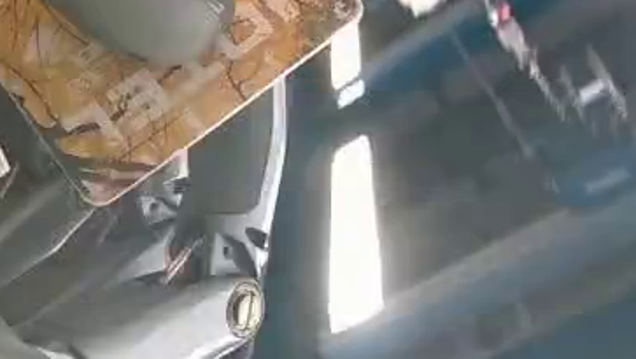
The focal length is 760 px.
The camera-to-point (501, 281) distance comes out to 8.4 feet.
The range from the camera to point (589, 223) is 7.9 feet.
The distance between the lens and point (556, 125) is 7.3 feet.
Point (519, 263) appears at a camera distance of 8.2 feet.
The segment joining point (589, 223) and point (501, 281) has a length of 1.1 feet.
